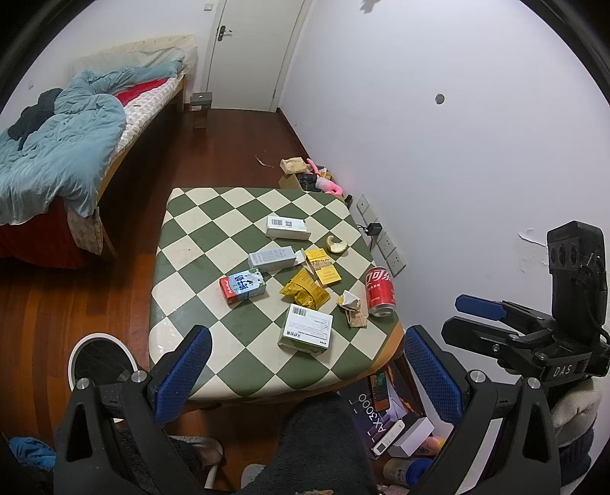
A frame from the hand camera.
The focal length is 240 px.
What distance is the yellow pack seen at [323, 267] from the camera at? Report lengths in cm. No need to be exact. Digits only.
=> 57
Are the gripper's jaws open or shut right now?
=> The gripper is open, with its blue pads well apart.
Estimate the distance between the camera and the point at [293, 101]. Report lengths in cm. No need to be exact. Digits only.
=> 195
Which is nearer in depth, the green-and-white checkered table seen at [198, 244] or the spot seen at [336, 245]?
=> green-and-white checkered table
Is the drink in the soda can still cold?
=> I can't tell how cold the drink is from a photo.
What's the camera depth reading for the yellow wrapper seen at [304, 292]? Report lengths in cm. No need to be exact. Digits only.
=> 48
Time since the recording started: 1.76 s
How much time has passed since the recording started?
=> 1.76 s
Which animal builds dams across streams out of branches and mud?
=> Beavers build dams from branches and mud.
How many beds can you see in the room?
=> There is one bed.
